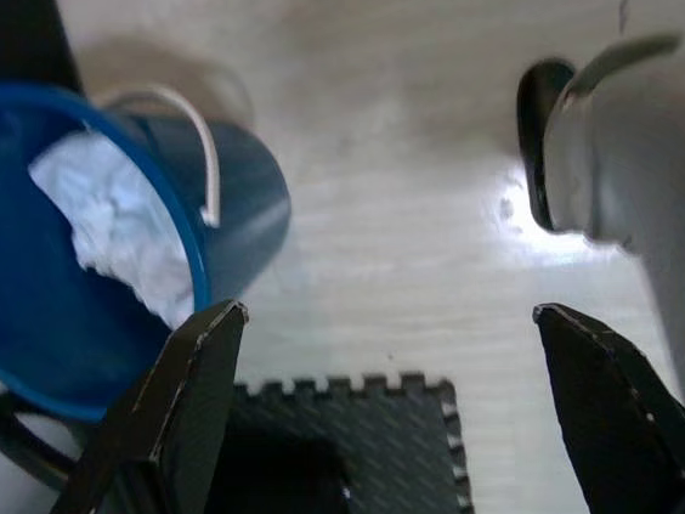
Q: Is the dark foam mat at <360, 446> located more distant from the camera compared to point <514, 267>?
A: yep
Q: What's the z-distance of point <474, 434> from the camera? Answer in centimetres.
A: ~67.0 centimetres
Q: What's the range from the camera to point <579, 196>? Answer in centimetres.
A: ~25.3 centimetres
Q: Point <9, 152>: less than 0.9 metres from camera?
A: yep
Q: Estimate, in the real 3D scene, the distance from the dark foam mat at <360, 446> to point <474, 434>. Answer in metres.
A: ~0.158 metres
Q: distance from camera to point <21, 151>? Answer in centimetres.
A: ~46.9 centimetres
